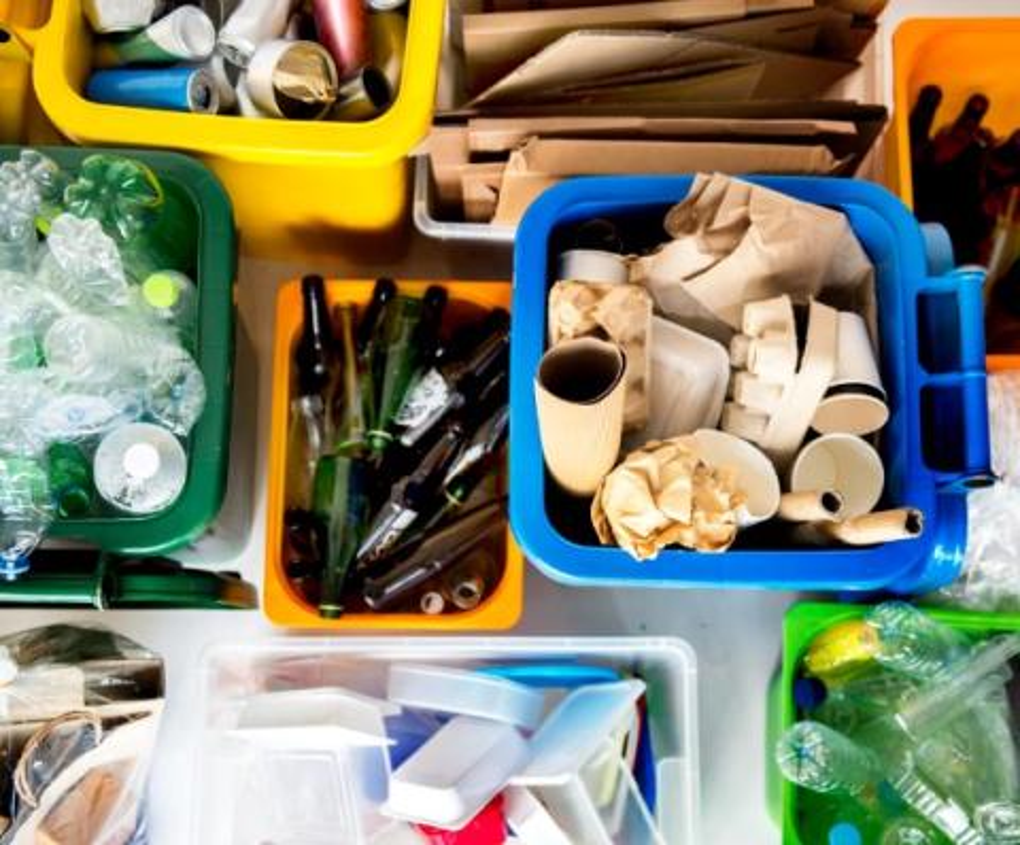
Along the camera's viewing axis, the crumpled paper @ (751, 255) is 1.55 m out.
Along the optical axis, the green glass bottle @ (406, 357) is offset behind the point at (868, 544) by 0.32 m.
Looking at the empty wine bottle @ (309, 395) and the blue recycling bin, the camera sits closer to the blue recycling bin.
The distance from the camera to the paper cup @ (581, 410) is 1.40 m.
